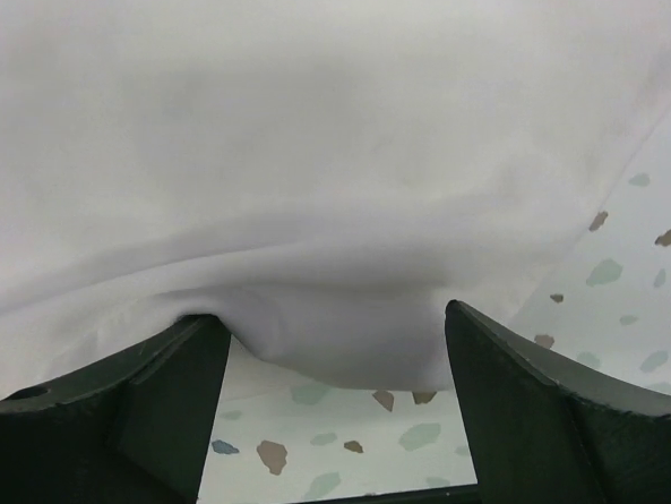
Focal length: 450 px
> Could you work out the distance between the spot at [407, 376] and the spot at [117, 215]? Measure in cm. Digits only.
12.6
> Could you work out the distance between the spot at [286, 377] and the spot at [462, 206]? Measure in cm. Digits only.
9.4
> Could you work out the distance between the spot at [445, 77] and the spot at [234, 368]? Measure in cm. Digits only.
12.8
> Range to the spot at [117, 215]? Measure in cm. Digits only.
14.5
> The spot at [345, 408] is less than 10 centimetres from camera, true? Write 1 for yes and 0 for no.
0
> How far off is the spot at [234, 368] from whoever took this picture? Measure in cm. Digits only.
17.2
